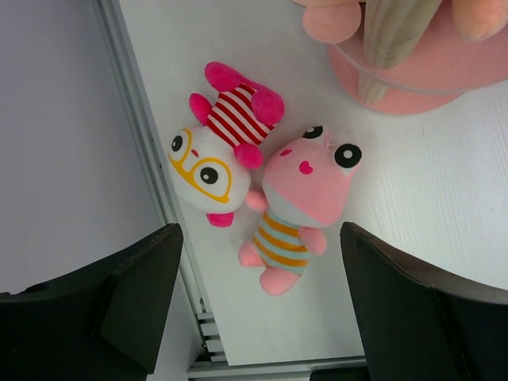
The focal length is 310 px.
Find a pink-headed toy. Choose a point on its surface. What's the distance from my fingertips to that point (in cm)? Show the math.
Where the fingertips would meet: pixel (260, 231), depth ≈ 14.9 cm
Pink-headed toy: pixel (307, 176), depth ≈ 33.1 cm
Forward = object depth - fingertip depth = 33.1 - 14.9 = 18.2 cm
Right of the fingertips ≈ 5.2 cm
Down from the fingertips ≈ -3.5 cm
Distance = √(forward² + right² + down²) = √(18.2² + 5.2² + (-3.5)²) = 19.2 cm
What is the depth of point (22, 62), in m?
0.379
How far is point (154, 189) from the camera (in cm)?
52.2
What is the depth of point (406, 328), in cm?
8.0
